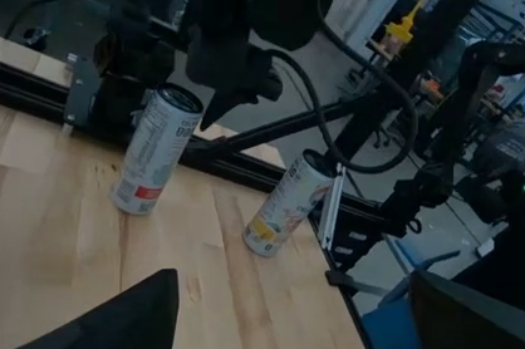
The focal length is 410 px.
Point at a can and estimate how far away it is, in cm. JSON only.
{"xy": [175, 109], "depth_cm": 41.7}
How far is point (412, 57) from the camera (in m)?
0.602
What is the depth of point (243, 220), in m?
0.625
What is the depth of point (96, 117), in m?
0.561
